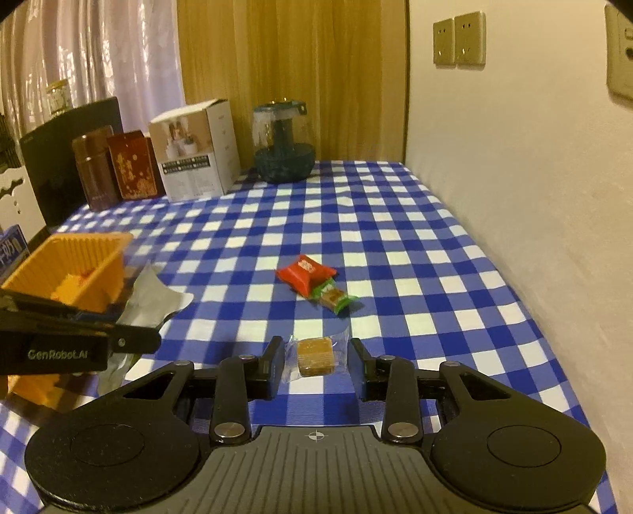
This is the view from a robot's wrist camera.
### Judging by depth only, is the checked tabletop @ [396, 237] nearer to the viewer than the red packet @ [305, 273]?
no

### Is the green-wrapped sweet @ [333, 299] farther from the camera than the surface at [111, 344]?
yes

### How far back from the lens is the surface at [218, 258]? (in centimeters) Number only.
38.4

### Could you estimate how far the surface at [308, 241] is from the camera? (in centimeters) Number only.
40.3

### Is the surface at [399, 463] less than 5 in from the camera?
yes

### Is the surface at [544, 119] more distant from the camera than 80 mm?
yes

